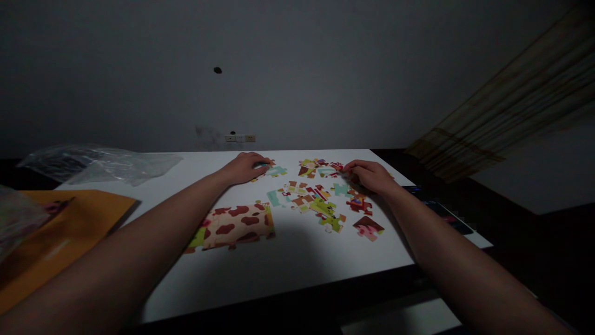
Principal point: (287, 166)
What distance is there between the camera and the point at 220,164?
440mm

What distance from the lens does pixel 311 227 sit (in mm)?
290

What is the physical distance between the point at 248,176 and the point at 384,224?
1.118 ft

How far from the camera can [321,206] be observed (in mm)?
333

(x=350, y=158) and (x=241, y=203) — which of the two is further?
(x=350, y=158)

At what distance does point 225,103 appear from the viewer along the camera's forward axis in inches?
51.90

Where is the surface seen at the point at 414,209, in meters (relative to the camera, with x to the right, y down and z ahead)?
(0.246, 0.111, 0.278)

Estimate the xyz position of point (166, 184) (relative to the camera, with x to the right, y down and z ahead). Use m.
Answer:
(-0.298, 0.062, 0.352)

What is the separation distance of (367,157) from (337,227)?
37.6cm

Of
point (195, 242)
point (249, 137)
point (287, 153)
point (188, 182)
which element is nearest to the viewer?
point (195, 242)

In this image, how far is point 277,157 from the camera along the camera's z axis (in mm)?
488

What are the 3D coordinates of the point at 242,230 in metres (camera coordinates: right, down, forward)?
(-0.087, 0.162, 0.273)

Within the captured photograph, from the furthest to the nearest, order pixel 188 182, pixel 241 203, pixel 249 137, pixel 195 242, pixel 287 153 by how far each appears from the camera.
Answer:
pixel 249 137 > pixel 287 153 > pixel 188 182 > pixel 241 203 > pixel 195 242

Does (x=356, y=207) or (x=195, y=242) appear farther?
(x=356, y=207)

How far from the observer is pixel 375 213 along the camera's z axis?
13.07 inches

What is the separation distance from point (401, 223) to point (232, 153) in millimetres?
514

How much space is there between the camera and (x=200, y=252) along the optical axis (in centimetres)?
23.8

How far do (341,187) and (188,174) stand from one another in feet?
1.366

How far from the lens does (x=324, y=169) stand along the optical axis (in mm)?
451

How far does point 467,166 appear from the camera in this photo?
1.392m

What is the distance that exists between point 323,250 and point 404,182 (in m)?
0.366

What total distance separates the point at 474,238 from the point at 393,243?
7.23 inches
